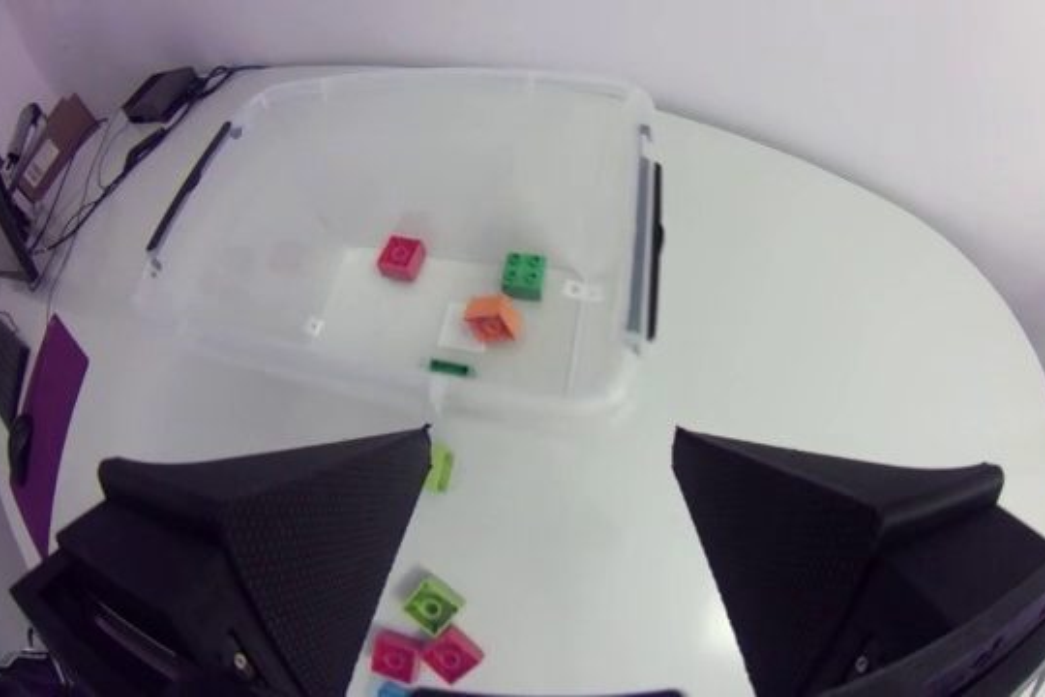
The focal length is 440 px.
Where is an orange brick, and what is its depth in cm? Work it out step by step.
Pixel: (490, 316)
Edge pixels: (465, 321), (519, 316)
Size in the image = √((519 - 465)² + (321 - 316)²) = 54 px
Actual size ≈ 4.0 cm
Distance = focal length × actual size / size in the image = 440 × 4.0 / 54 = 32.6 cm
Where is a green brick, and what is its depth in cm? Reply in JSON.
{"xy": [525, 264], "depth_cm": 35.1}
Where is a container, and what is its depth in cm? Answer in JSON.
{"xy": [486, 163], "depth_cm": 28.2}
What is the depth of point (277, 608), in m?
0.04
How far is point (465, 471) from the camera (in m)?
0.30
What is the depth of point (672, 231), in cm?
39.1
